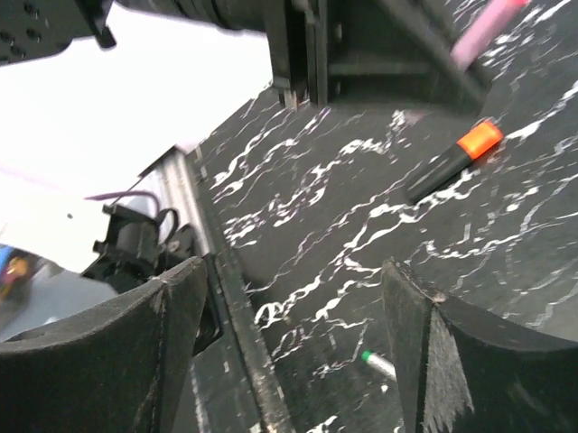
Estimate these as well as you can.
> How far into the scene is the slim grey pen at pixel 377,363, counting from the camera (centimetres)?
33.6 centimetres
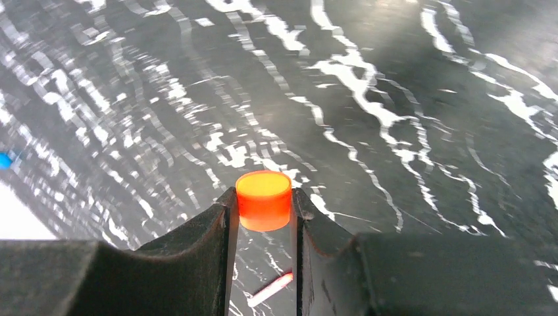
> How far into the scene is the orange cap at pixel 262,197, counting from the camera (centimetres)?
13.8 centimetres
